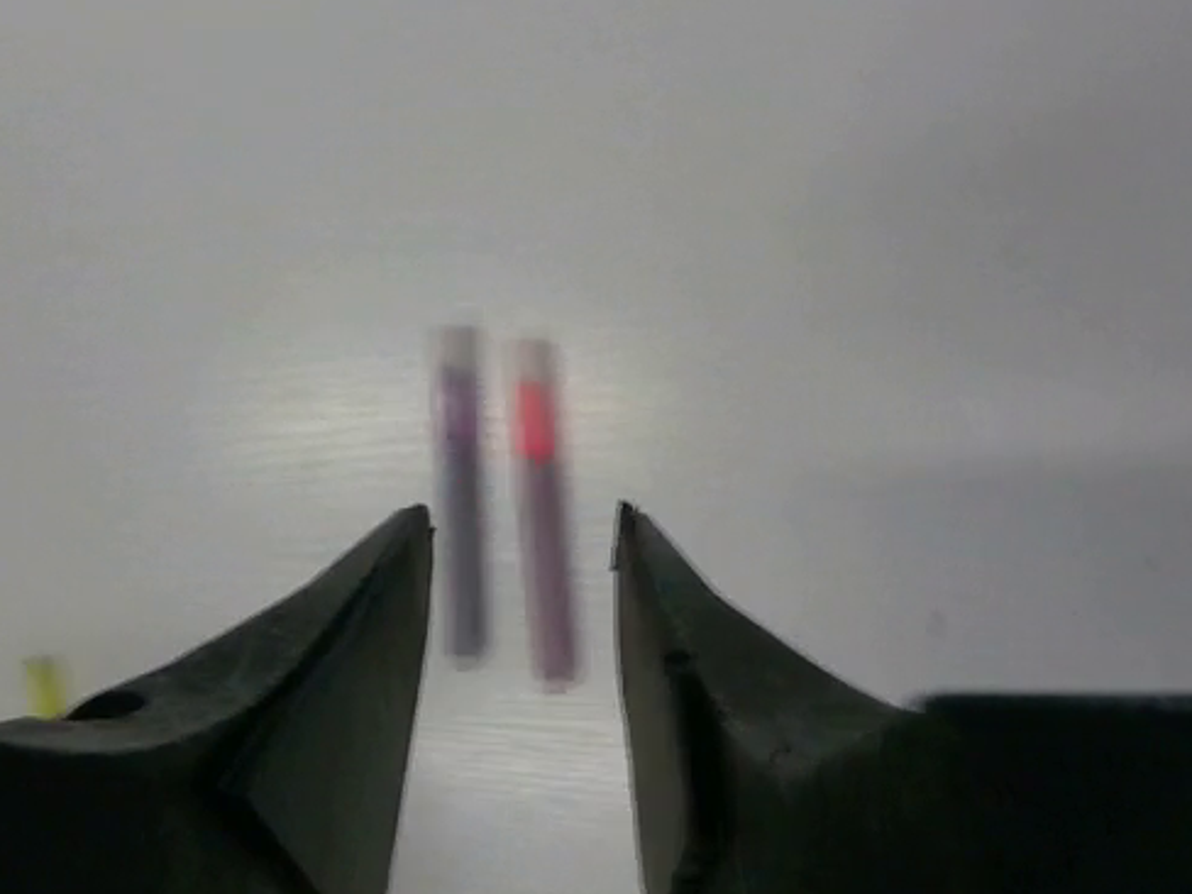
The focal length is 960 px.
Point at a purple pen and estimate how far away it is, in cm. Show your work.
Pixel: (460, 482)
Endpoints: (455, 326), (466, 660)
Apparent size = sqrt((466 - 455)^2 + (660 - 326)^2) = 334 px
True size: about 12.2 cm
Distance from the camera = focal length * true size / apparent size = 960 * 12.2 / 334 = 35.1 cm
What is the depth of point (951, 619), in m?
0.300
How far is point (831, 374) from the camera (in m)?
0.312
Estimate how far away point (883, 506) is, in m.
0.306
